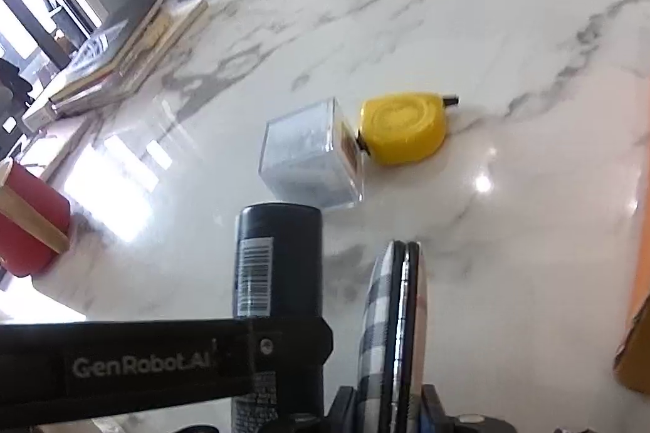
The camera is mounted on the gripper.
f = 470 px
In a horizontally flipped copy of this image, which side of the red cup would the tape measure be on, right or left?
left
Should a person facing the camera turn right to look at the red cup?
yes
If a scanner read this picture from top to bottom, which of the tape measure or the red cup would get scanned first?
the tape measure
